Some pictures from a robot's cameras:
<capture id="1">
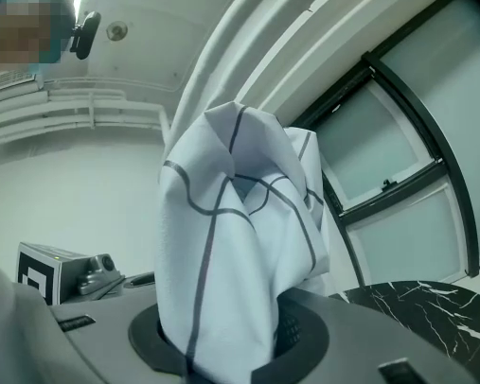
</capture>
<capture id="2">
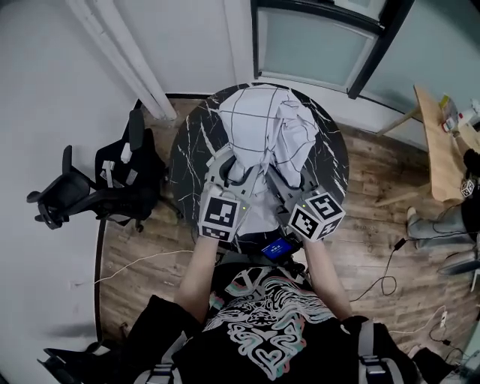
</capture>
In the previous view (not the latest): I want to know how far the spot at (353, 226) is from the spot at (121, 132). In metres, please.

2.67 meters

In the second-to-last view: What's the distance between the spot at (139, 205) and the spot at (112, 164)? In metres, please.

0.60 meters

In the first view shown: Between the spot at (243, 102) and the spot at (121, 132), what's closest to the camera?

The spot at (243, 102)

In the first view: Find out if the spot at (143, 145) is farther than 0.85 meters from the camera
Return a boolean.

True

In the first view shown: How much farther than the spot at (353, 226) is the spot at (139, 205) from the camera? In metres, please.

0.30 meters

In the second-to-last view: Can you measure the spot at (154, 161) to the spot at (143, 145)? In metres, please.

0.30 meters

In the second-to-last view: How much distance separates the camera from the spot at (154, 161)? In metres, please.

1.57 meters

